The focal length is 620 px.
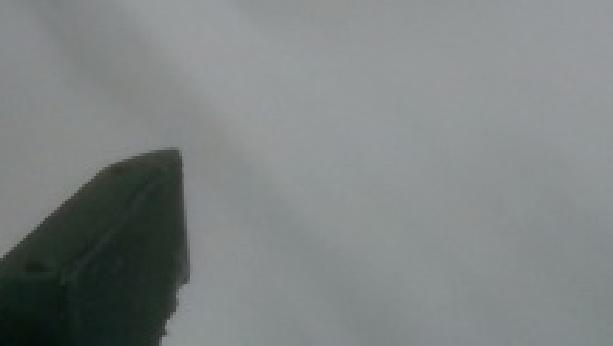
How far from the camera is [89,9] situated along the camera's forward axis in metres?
0.279

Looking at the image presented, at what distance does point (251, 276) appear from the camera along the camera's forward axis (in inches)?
8.18

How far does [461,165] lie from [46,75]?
0.559 feet

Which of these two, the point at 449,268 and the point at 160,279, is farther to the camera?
the point at 449,268

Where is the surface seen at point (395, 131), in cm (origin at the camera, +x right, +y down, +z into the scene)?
(3.6, -1.6, 24.1)

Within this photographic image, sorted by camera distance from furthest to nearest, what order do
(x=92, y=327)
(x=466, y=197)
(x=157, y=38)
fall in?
1. (x=157, y=38)
2. (x=466, y=197)
3. (x=92, y=327)

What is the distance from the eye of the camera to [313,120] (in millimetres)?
244

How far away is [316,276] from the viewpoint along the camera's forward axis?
20.7 cm

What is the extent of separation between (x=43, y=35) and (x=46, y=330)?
0.232 m

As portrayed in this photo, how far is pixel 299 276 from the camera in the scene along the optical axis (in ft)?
0.681

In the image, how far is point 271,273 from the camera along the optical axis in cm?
20.8

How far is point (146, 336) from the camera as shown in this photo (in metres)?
0.085

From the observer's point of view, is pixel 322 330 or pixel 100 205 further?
pixel 322 330

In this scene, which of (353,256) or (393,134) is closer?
(353,256)

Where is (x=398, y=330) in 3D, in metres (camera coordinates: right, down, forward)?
(0.030, 0.050, 0.196)

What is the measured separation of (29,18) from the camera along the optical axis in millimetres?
276

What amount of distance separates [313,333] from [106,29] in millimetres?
162

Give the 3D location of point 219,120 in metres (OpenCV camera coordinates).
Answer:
(-0.033, -0.021, 0.244)

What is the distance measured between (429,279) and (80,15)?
7.46 inches

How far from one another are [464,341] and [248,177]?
0.312ft

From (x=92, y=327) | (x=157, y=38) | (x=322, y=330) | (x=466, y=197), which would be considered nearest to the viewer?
(x=92, y=327)

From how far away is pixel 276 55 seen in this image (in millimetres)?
264
